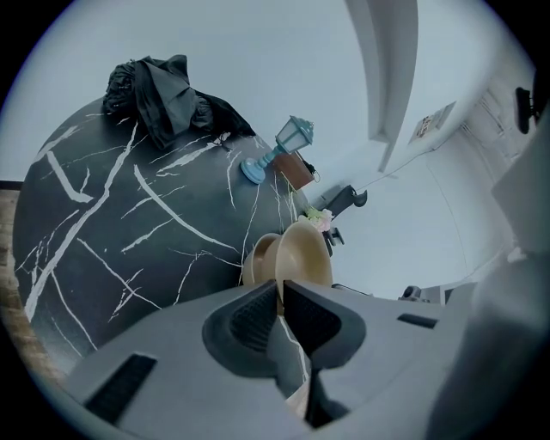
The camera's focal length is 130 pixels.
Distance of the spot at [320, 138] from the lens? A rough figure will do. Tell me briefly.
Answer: 73 centimeters.
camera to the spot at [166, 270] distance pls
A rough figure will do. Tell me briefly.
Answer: 10 centimeters.
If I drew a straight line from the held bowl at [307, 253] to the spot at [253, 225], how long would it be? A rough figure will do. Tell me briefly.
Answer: Around 11 centimeters.
